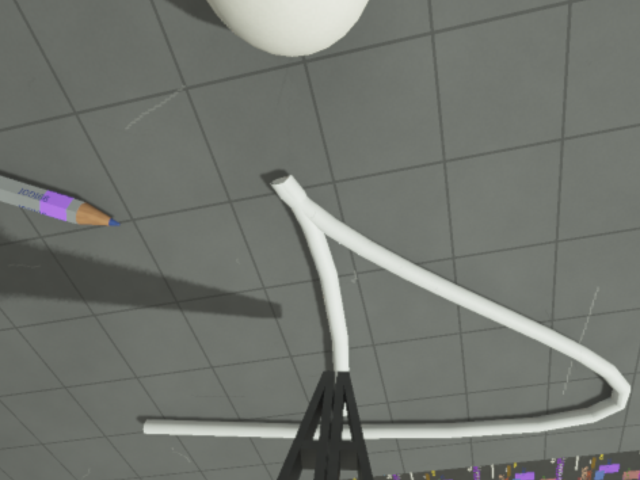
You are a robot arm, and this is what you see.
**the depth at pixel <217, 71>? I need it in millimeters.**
approximately 127 mm

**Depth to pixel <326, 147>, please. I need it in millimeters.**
approximately 134 mm

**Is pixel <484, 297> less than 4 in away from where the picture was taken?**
no

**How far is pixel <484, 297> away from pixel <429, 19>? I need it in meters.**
approximately 0.097 m

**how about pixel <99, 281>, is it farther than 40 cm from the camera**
no

